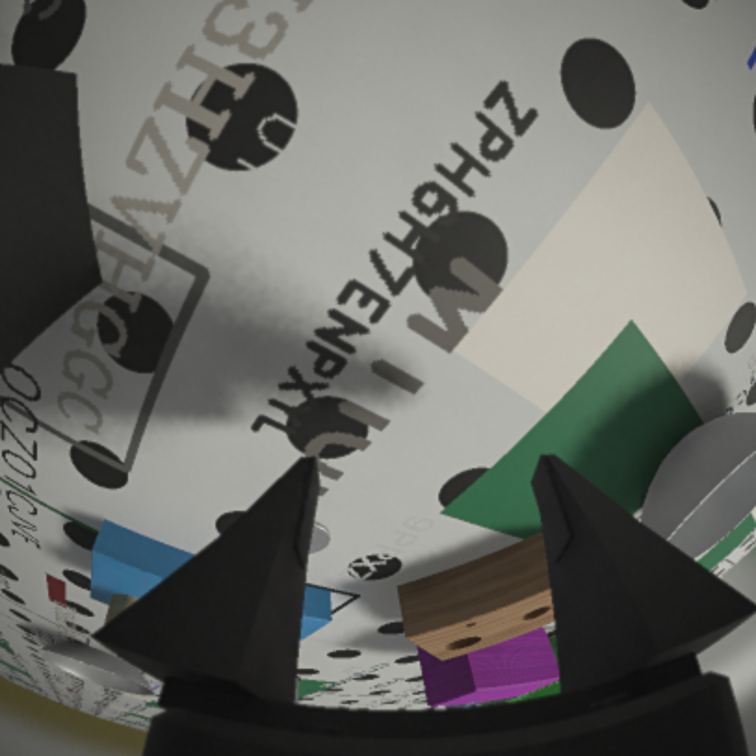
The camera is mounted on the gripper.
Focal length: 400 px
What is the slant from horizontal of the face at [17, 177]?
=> Approx. 90 degrees.
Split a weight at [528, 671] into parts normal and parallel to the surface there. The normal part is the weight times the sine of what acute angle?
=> Approx. 1 degree.
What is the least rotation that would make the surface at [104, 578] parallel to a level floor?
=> Approx. 0 degrees.
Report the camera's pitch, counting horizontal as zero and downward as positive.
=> Approx. 56 degrees.
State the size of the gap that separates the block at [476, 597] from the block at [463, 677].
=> Approx. 1.6cm.
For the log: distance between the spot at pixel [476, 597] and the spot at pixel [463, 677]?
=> Approx. 8.7cm.
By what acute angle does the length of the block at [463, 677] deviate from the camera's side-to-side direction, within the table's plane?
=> Approx. 38 degrees.
